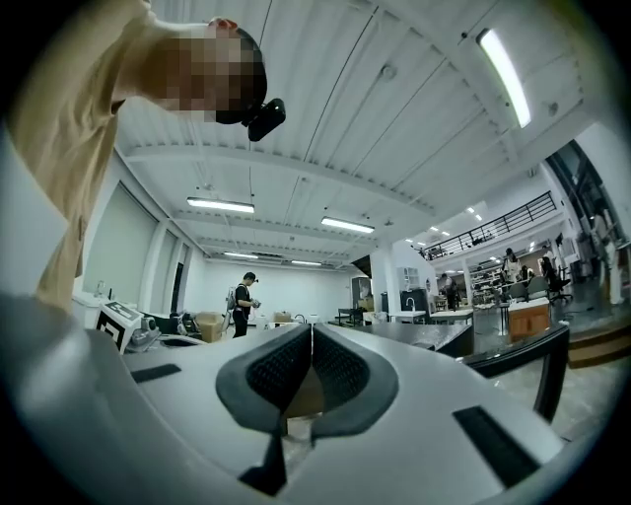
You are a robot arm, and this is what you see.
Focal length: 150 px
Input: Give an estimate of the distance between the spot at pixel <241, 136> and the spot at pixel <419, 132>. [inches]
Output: Roughly 88.4 inches.
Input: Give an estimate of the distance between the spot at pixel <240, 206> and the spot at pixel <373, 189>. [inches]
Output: Roughly 89.9 inches.
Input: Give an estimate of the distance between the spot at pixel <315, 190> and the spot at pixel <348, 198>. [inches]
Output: Roughly 26.5 inches.
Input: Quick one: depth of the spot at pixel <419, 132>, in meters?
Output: Roughly 1.337 meters.
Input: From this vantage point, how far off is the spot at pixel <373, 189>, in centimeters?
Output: Roughly 225.0 centimeters.
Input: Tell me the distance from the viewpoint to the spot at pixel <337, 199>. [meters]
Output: Roughly 2.784 meters.
